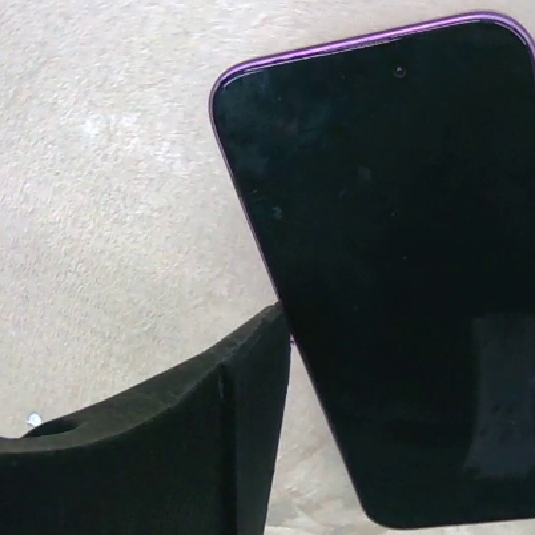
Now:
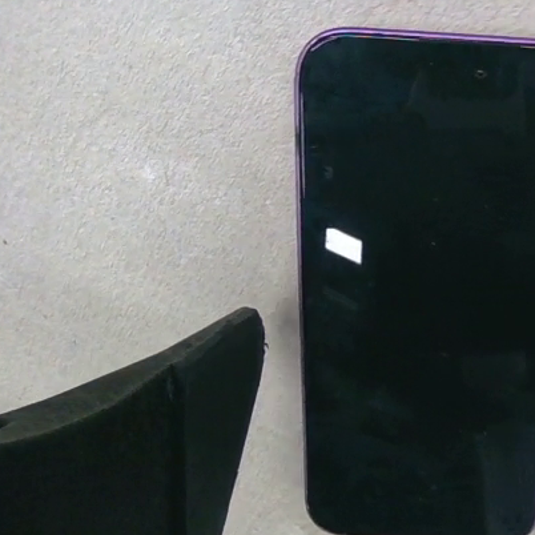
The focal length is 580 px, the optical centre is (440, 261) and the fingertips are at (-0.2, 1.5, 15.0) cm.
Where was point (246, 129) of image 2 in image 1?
[187, 85]
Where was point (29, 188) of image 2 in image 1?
out of view
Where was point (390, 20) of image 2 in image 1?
out of view
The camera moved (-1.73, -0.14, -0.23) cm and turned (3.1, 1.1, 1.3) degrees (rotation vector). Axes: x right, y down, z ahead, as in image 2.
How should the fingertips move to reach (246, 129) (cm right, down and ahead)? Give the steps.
Same point in image 1: (187, 85)
Lens distortion: small
Without the rotation = (187, 85) rotated by (-3.1, -1.1, -1.3) degrees = (174, 123)
Disparity in x = 174 - 246 = -72 px
Pixels from centre = 174 - 440 = -266 px
Depth = (focal length * move right - pixels from centre * move ahead) / disparity = (580 * (-1.73) - (-266) * (-0.23)) / (-72) = (-1003.4 - 61.18) / (-72) = -1064.58 / (-72) = 14.8 cm
Right of the camera = (x - centre x) * depth / focal length = (246 - 440) * 14.8 / 580 = -5.0 cm
Down from the camera = (y - centre y) * depth / focal length = (129 - 261) * 14.8 / 580 = -3.4 cm
Offset = (right, down, depth) - fingertips = (-5.0, -3.4, 14.8) - (-0.2, 1.5, 15.0) = (-4.8, -4.9, -0.2) cm
Between the fingers? no
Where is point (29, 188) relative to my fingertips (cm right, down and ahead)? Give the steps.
Same point in image 1: out of view, so can't triangulate
Depth ≈ 15.0 cm
Right of the camera ≈ -10.8 cm
Down from the camera ≈ -1.9 cm
Offset = (right, down, depth) - fingertips = (-10.8, -1.9, 15.0) - (-0.2, 1.5, 15.0) = (-10.6, -3.4, 0.0) cm
Between the fingers? no
